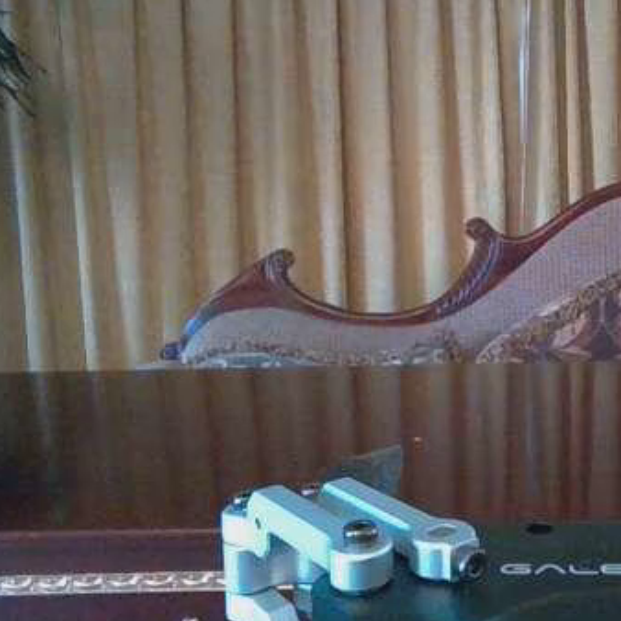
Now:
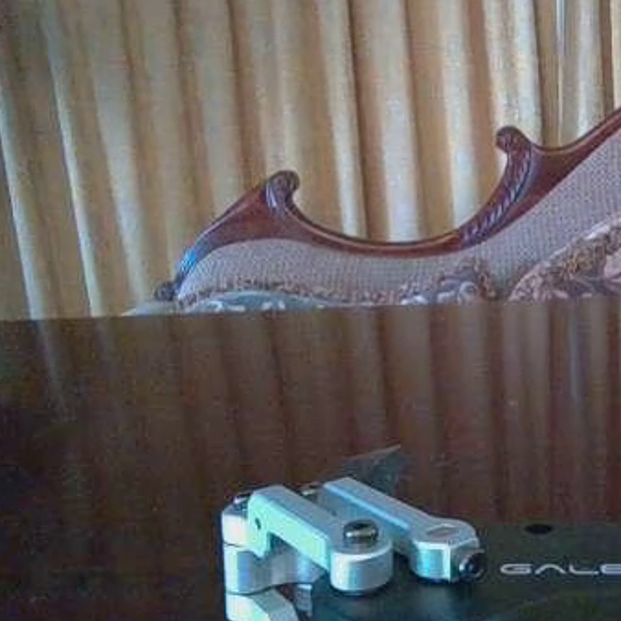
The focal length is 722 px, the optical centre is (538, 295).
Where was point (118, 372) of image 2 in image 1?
[231, 402]
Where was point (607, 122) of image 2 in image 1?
[561, 216]
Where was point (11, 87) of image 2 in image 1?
[32, 165]
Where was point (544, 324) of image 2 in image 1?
[504, 384]
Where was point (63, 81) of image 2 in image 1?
[80, 162]
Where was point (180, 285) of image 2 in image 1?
[185, 346]
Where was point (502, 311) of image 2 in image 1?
[467, 372]
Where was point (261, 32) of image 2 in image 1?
[262, 125]
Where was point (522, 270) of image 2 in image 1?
[485, 340]
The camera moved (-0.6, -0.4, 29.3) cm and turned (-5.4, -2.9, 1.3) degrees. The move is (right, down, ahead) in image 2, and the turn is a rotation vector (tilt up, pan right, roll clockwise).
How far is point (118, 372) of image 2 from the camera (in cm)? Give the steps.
In image 1: (231, 402)
Lens distortion: small
Without the rotation = (231, 402) rotated by (5.4, 2.9, -1.3) degrees = (278, 338)
Shift in x = 278 − 118 = 160 px
Pixels from centre = 278 − 538 = -260 px
Depth = (focal length × move right − pixels from centre × move ahead) ÷ shift = (722 × (-0.6) − (-260) × 29.3) ÷ 160 = (-433.2 − (-7618)) ÷ 160 = 7184.8 ÷ 160 = 44.9 cm
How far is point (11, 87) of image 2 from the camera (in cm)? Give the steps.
In image 1: (32, 165)
Lens distortion: small
Without the rotation = (32, 165) rotated by (5.4, 2.9, -1.3) degrees = (72, 110)
Shift in x = 72 − 11 = 61 px
Pixels from centre = 72 − 538 = -466 px
Depth = (focal length × move right − pixels from centre × move ahead) ÷ shift = (722 × (-0.6) − (-466) × 29.3) ÷ 61 = (-433.2 − (-13653.8)) ÷ 61 = 13220.6 ÷ 61 = 216.7 cm
